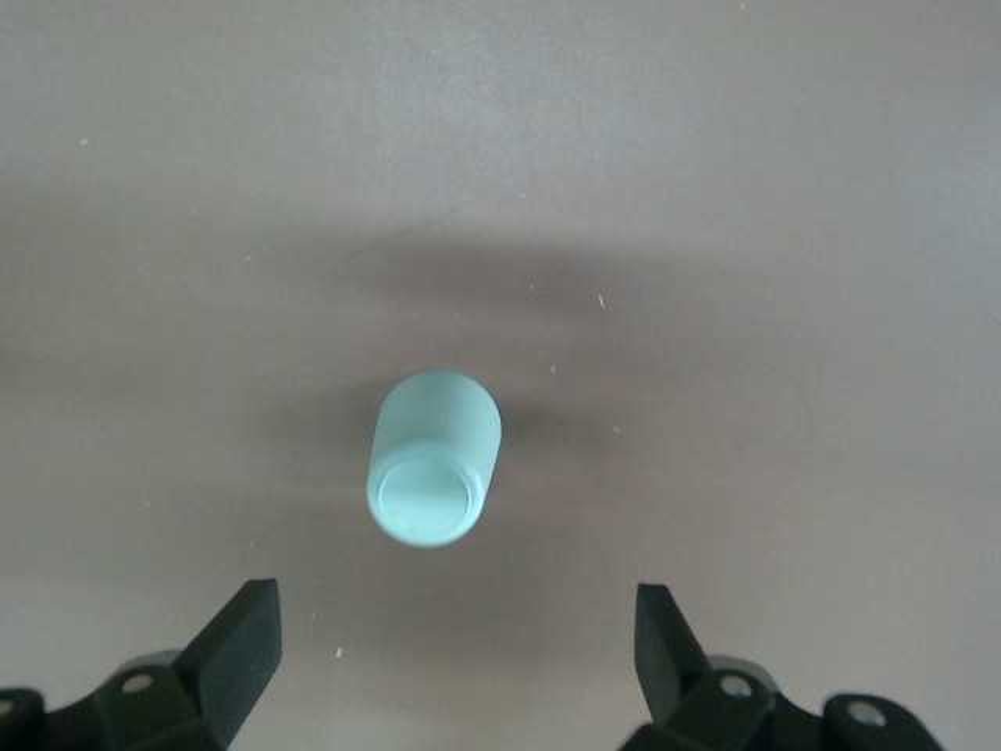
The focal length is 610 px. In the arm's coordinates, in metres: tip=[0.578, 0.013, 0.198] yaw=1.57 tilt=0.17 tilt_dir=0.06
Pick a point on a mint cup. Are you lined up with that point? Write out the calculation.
Mint cup: at (435, 445)
Going straight down, the gripper lands at: (478, 386)
Error right in the picture: about -0.019 m
Error up in the picture: about -0.007 m
Picture right, in the arm's axes = (cos(yaw), sin(yaw)) = (cos(1.57), sin(1.57)) = (0.001, 1.000)
Picture up, in the arm's axes = (-sin(yaw), cos(yaw)) = (-1.000, 0.001)
Move = error right * picture right + error up * picture up = -0.019 * (0.001, 1.000) + (-0.007) * (-1.000, 0.001) = (0.007, -0.019) m
Target = tip + move = (0.578, 0.013) + (0.007, -0.019) = (0.585, -0.006) m
Distance to move = sqrt(0.007^2 + (-0.019)^2) = 0.02025 m
Lined up (within 0.02 m)? 0.02025 >= 0.02, so no
